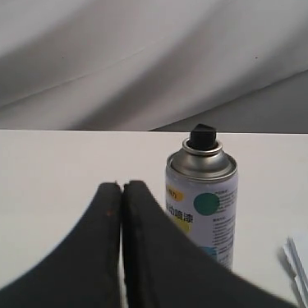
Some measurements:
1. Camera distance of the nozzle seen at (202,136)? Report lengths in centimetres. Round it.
31 centimetres
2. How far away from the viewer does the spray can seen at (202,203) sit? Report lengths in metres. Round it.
0.30 metres
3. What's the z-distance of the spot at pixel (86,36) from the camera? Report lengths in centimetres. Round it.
87 centimetres
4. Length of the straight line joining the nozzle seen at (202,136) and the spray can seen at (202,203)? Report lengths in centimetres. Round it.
5 centimetres
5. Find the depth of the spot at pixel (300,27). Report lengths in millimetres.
871 millimetres
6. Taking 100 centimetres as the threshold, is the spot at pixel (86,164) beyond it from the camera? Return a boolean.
false
